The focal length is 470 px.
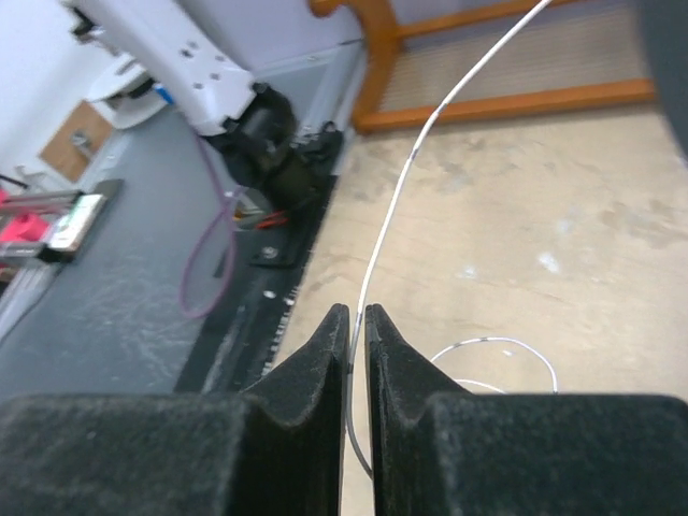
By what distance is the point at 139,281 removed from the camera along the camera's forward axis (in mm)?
639

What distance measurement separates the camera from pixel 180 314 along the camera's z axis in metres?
0.563

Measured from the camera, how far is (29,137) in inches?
99.12

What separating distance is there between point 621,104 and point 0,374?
0.851 m

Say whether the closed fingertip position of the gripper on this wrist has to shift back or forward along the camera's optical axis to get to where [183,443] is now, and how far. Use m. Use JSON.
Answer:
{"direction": "back", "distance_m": 0.117}

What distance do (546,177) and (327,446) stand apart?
0.424m

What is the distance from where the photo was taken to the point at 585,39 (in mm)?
497

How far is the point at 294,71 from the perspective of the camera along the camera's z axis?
75.2 centimetres

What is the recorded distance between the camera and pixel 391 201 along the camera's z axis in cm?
49.9

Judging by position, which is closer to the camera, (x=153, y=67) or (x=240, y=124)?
(x=153, y=67)

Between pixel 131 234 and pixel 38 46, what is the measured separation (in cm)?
249.3

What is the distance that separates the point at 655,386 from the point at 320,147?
0.431 m

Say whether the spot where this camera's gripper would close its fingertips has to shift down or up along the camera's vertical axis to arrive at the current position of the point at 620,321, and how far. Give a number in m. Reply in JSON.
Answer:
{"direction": "down", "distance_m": 0.030}

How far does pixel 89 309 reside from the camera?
2.158ft

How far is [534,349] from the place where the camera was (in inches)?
14.05

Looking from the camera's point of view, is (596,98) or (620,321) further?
(596,98)

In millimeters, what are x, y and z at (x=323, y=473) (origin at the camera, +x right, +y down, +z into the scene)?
(-3, 31, 67)

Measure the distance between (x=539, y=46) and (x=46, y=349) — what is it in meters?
0.744

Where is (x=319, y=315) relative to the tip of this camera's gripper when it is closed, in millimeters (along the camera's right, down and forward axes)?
(-28, 41, 324)

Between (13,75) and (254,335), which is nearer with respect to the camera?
(254,335)

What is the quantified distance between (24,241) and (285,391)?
913 mm

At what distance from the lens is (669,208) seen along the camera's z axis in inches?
14.35

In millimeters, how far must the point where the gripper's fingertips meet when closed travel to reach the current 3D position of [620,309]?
282

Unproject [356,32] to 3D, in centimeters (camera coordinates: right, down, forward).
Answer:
(1.9, -34.0, 70.7)

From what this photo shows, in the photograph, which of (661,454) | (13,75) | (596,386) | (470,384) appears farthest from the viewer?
(13,75)

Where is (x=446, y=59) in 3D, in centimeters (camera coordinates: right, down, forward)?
(13.0, -25.0, 58.6)

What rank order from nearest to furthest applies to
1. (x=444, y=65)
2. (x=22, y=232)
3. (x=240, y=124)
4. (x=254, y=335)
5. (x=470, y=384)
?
(x=470, y=384)
(x=240, y=124)
(x=254, y=335)
(x=444, y=65)
(x=22, y=232)
